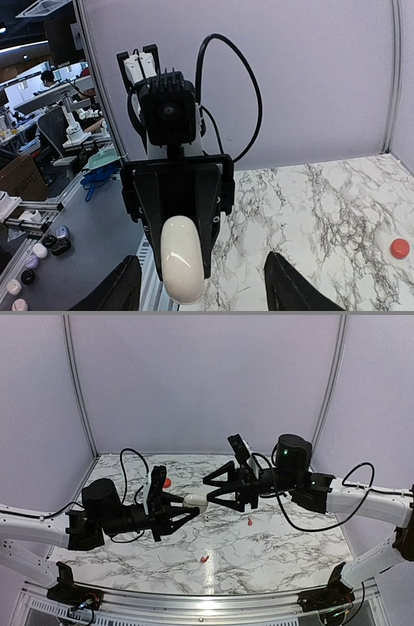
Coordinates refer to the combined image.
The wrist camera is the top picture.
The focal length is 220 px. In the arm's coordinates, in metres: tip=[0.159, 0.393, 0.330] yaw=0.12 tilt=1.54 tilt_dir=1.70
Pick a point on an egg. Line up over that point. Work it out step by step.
Egg: pixel (182, 259)
Where the gripper would land: (209, 286)
Error right in the image ≈ -0.013 m
Error up in the image ≈ 0.014 m
Image right, in the arm's axes = (cos(yaw), sin(yaw)) = (cos(0.12), sin(0.12)) = (0.993, 0.120)
Image up, in the arm's axes = (-sin(yaw), cos(yaw)) = (-0.120, 0.993)
Move = error right × image right + error up × image up = -0.013 × (0.993, 0.120) + 0.014 × (-0.120, 0.993) = (-0.015, 0.012) m
Goal = tip + move = (0.159, 0.393) + (-0.015, 0.012) = (0.144, 0.405) m
Distance to move = √((-0.015)² + 0.012²) = 0.019 m
Already lined up (within 0.02 m)? 0.019 < 0.02, so yes
